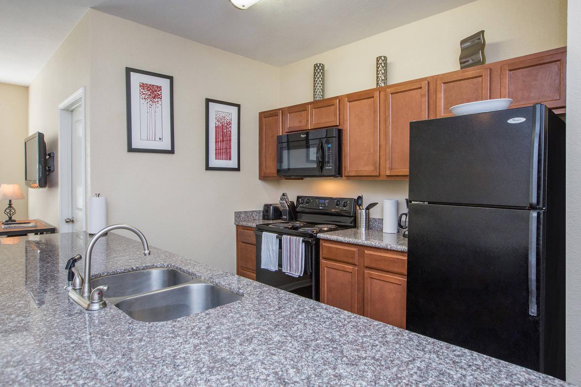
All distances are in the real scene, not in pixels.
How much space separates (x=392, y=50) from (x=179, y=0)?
1.80m

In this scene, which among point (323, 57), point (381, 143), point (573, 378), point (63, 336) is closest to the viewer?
point (63, 336)

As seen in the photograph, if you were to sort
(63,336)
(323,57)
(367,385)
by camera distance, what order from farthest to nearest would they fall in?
(323,57) → (63,336) → (367,385)

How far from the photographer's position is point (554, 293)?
5.40ft

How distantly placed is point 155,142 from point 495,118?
258 centimetres

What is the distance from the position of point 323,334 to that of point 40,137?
3.89m

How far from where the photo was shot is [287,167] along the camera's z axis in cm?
344

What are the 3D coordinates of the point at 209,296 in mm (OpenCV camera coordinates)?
(-334, 424, 1386)

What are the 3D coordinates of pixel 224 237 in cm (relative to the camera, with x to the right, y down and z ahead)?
(-69, 46, 354)

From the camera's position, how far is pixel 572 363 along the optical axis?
1.63 meters

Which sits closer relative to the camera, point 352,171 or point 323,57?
point 352,171

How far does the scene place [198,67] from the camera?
3.29 meters

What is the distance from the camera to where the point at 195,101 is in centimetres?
327

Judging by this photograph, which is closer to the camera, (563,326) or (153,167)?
(563,326)

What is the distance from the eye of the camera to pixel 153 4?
2543mm

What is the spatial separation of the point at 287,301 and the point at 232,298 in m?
0.25

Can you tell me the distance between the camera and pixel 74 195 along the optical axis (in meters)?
3.47

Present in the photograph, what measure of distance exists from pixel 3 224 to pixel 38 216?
2.14 ft

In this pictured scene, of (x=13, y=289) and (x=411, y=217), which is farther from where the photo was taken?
(x=411, y=217)

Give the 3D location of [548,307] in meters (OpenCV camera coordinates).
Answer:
(1.22, 0.54, 1.59)

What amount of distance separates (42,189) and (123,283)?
3.63 m

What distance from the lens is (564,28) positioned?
211 centimetres

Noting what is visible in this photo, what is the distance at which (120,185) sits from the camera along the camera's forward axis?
110 inches
